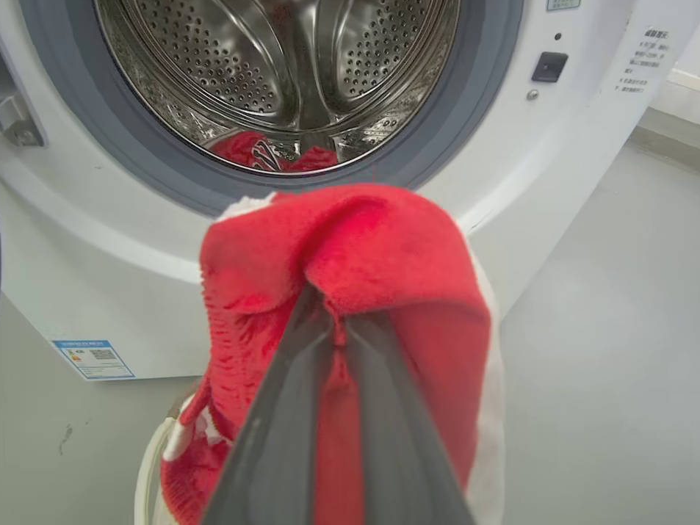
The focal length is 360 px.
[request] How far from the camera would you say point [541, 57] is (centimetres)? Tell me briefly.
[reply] In this image, the depth of point [541, 57] is roughly 27.4 cm.
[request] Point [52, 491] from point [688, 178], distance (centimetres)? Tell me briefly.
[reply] Point [688, 178] lies at a distance from point [52, 491] of about 182.4 cm.
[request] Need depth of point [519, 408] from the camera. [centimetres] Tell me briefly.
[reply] Point [519, 408] has a depth from the camera of 58.6 cm.
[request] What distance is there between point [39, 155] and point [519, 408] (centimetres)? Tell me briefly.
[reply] The segment joining point [39, 155] and point [519, 408] has a length of 69.2 cm.
